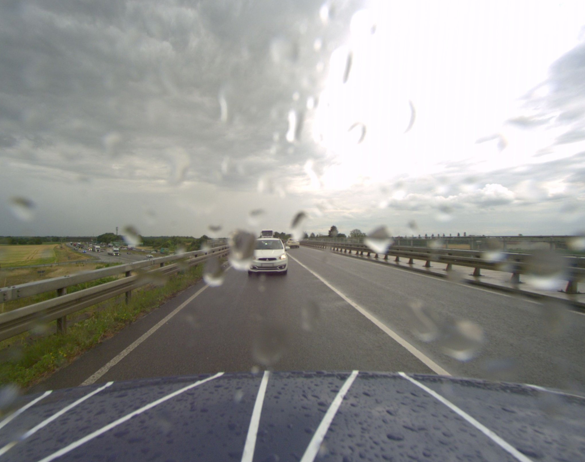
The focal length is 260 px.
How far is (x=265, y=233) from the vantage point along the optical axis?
56.0 metres

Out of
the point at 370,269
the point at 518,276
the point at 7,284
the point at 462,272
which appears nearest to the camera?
the point at 518,276

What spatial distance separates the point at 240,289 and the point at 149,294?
9.34ft

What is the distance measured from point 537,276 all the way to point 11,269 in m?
102

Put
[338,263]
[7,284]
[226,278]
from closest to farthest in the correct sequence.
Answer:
1. [226,278]
2. [338,263]
3. [7,284]

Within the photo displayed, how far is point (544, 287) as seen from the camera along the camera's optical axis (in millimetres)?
8115

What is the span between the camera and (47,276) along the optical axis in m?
58.4

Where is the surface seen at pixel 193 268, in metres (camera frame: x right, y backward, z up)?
(-3.96, -9.94, -1.47)

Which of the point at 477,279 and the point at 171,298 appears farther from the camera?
the point at 477,279

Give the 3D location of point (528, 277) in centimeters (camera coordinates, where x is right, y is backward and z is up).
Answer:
(595, -729, -119)

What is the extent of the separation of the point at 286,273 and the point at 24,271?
91.1 m

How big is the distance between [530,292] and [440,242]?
9335mm

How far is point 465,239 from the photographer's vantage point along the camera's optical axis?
47.0 feet

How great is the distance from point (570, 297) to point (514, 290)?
3.72 feet

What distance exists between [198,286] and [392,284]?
6471 millimetres

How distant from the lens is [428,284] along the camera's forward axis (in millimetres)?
8989

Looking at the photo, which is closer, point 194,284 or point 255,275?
point 194,284

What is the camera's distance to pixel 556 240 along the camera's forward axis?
10.1 meters

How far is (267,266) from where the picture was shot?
9975mm

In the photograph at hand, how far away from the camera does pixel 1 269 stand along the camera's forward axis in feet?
201

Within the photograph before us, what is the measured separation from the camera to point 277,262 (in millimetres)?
10115

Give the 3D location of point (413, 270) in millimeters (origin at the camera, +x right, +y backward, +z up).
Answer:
(5252, -12099, -1754)

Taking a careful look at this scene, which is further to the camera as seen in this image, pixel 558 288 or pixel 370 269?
pixel 370 269
